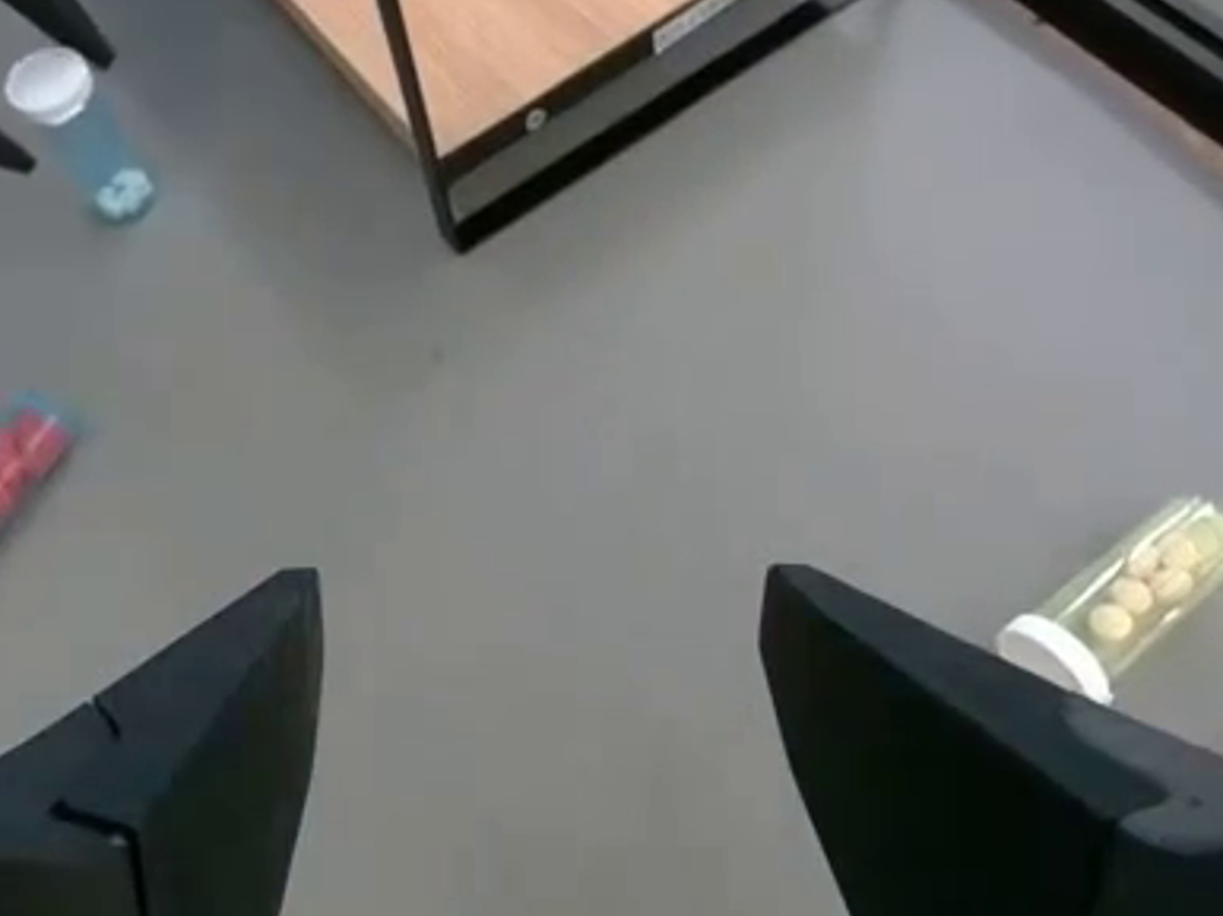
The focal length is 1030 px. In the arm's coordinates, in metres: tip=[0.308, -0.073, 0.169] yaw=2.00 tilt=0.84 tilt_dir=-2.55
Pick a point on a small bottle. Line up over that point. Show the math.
Small bottle: pixel (49, 87)
Going straight down, the gripper lands at: (633, 823)
Gap right in the picture ≈ -0.162 m
Gap up in the picture ≈ 0.208 m
Picture right, in the arm's axes = (cos(yaw), sin(yaw)) = (cos(2.00), sin(2.00)) = (-0.416, 0.909)
Picture up, in the arm's axes = (-sin(yaw), cos(yaw)) = (-0.909, -0.416)
Move = gap right · picture right + gap up · picture up = -0.162 · (-0.416, 0.909) + 0.208 · (-0.909, -0.416) = (-0.122, -0.234) m
Target = tip + move = (0.308, -0.073) + (-0.122, -0.234) = (0.186, -0.307) m
Distance to move = √((-0.122)² + (-0.234)²) = 0.264 m
Already lined up (within 0.02 m)? 0.264 ≥ 0.02, so no
